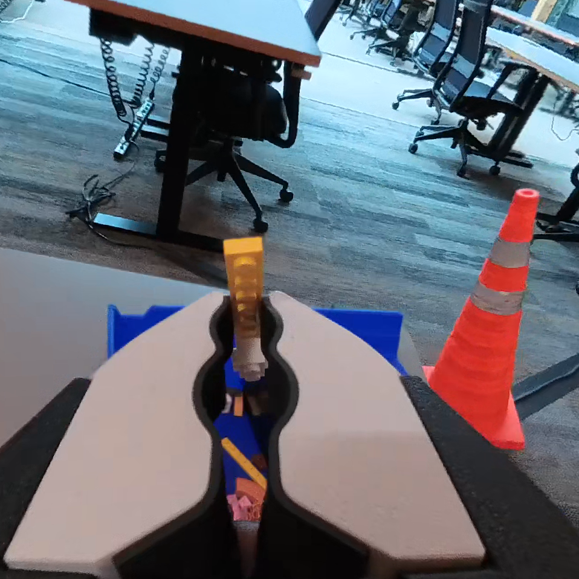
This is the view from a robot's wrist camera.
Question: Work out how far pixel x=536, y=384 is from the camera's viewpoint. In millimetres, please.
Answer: 1841 millimetres

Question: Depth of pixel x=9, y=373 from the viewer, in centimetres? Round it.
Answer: 42 centimetres

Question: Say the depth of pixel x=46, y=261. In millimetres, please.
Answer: 562 millimetres

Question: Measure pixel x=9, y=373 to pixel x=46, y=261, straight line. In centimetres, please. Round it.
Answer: 18 centimetres

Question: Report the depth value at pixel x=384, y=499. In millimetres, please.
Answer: 70 millimetres

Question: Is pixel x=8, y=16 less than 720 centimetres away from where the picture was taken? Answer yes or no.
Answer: yes

